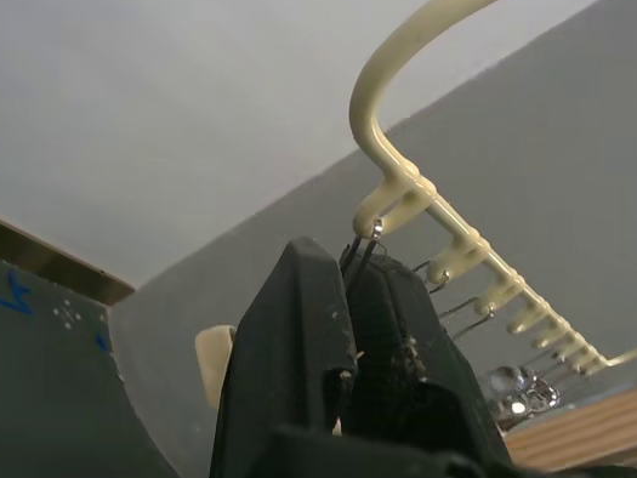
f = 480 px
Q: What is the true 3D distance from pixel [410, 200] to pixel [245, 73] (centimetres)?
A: About 64.4cm.
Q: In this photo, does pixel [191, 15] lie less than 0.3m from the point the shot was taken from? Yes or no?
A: No.
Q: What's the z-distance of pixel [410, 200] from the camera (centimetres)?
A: About 10.0cm.
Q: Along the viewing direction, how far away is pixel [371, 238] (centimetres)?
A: About 9.8cm.
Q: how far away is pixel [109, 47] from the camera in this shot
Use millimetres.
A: About 602mm.
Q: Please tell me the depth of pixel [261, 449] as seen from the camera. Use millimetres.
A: About 61mm.
